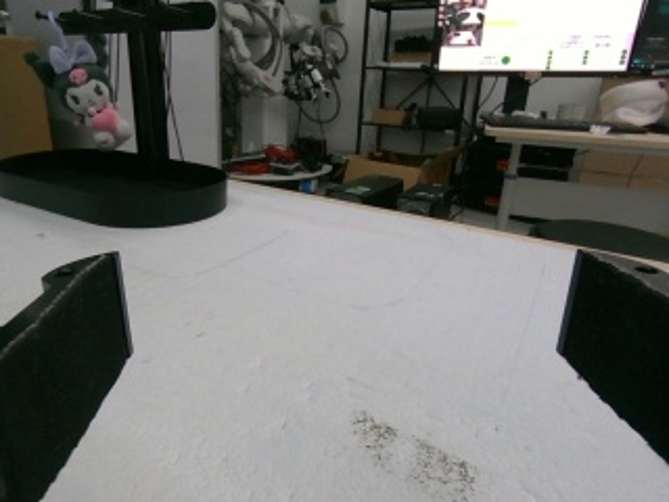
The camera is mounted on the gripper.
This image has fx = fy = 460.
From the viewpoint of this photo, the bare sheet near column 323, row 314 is 0.27 m away.
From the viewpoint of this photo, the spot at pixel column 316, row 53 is 3.07 m away.
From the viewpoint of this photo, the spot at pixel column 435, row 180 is 2.72 m away.
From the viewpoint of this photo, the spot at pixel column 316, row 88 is 3.01 m away.
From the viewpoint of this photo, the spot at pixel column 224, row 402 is 0.19 m away.
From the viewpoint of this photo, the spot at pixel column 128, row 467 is 0.16 m away.
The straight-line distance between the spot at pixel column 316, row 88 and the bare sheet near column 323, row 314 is 2.96 m.
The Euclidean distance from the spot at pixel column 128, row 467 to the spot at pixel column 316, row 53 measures 3.24 m.
